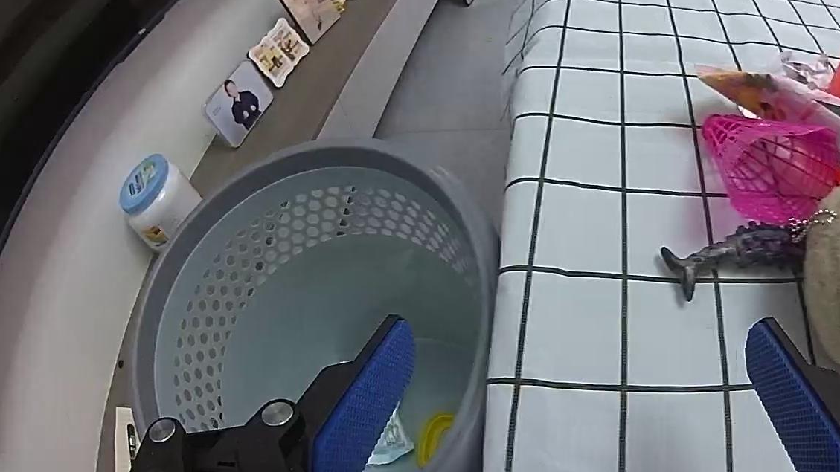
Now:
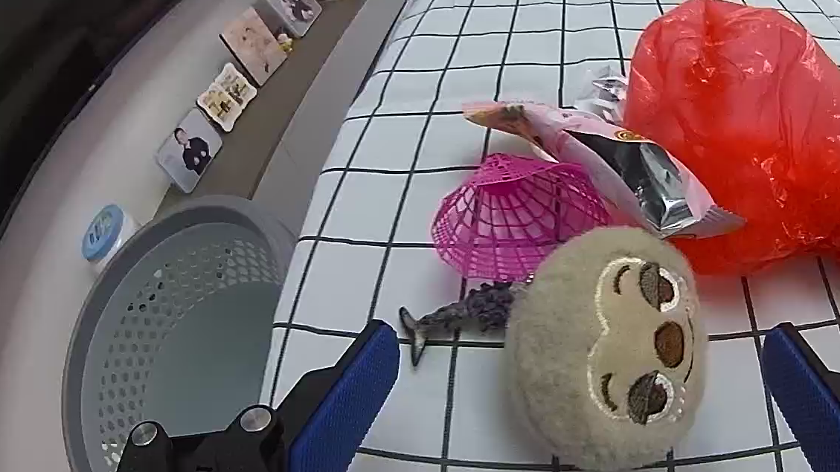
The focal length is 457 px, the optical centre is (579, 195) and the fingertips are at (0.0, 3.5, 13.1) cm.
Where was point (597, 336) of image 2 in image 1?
out of view
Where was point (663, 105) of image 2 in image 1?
out of view
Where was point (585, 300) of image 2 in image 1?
out of view
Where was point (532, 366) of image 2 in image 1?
out of view
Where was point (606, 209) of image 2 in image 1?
[835, 168]
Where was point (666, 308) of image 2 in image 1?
out of view
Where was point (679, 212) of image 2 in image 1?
out of view
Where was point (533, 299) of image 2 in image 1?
out of view
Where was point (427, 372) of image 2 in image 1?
[696, 307]
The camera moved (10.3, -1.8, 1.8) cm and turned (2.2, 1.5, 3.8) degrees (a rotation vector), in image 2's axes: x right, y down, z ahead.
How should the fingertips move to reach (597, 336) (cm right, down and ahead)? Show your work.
Same point in image 1: out of view, so can't triangulate
Depth by eye ~ 11.5 cm
Right of the camera ~ 0.4 cm
Down from the camera ~ 3.7 cm
From the fingertips = (right, down, depth) - fingertips = (0.4, 3.7, 11.5) - (0.0, 3.5, 13.1) = (0.4, 0.2, -1.6) cm
Would the fingertips close on that exact spot? yes
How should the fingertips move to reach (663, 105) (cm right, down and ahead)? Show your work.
Same point in image 1: out of view, so can't triangulate
Depth by eye ~ 16.3 cm
Right of the camera = (x - centre x) * depth / focal length = (663 - 579) * 16.3 / 457 = 3.0 cm
Down from the camera = (y - centre y) * depth / focal length = (105 - 195) * 16.3 / 457 = -3.2 cm
From the fingertips = (right, down, depth) - fingertips = (3.0, -3.2, 16.3) - (0.0, 3.5, 13.1) = (3.0, -6.7, 3.2) cm
Would the fingertips close on that exact spot? no
